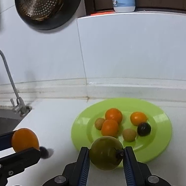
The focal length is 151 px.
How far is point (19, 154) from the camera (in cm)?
11.4
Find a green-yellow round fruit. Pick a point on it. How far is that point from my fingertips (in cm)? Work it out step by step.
Where the fingertips would meet: pixel (107, 151), depth: about 12.9 cm
Green-yellow round fruit: pixel (106, 156), depth: about 10.7 cm
Ahead = object depth - fingertip depth = 10.7 - 12.9 = -2.2 cm
Right of the fingertips: about -0.1 cm
Down from the fingertips: about -0.3 cm
Total distance = sqrt(ahead^2 + right^2 + down^2) = sqrt((-2.2)^2 + (-0.1)^2 + (-0.3)^2) = 2.2 cm
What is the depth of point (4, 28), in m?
0.39
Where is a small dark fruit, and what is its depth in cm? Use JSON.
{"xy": [43, 152], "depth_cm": 28.1}
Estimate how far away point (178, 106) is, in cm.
39.0
